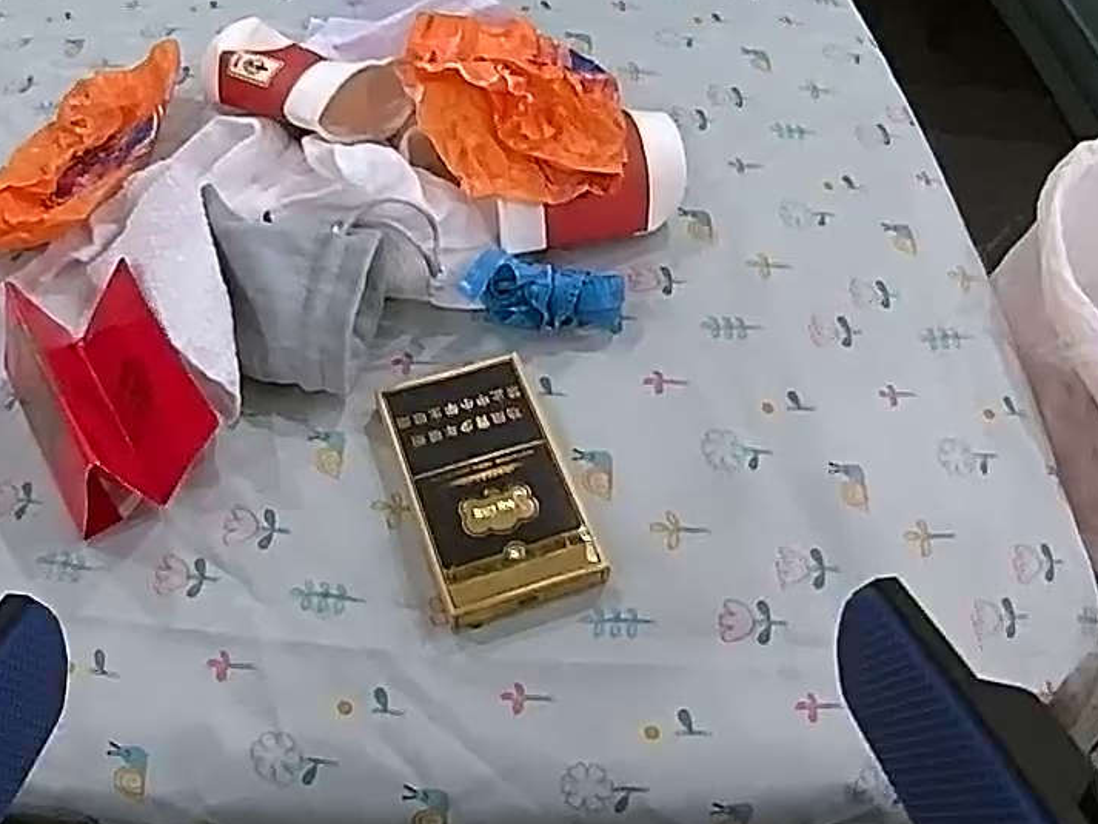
Query: How wide do my fingers need to spread to hold the black-and-gold box at pixel 487,479? Roughly is fine.
Result: 55 mm.
Query: What's the z-distance of the black-and-gold box at pixel 487,479 from the camera? Roughly is fine.
Result: 325 mm.
Query: How far from the camera would you say the red packet at pixel 136,444 is? Roughly is fine.
Result: 344 mm.
